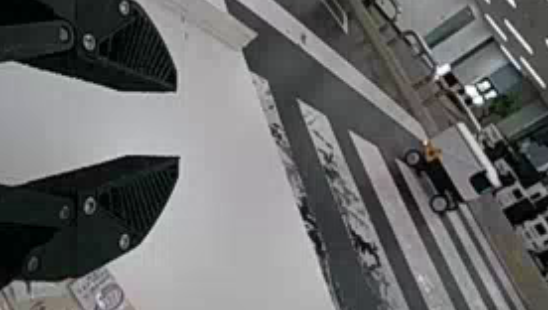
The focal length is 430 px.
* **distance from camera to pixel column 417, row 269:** 3.08 meters
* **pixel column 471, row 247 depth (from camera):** 4.74 meters
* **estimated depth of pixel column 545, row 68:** 9.63 meters
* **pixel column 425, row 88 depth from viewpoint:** 7.18 meters
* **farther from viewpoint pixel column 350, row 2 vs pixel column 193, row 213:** pixel column 350, row 2
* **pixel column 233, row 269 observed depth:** 0.44 meters
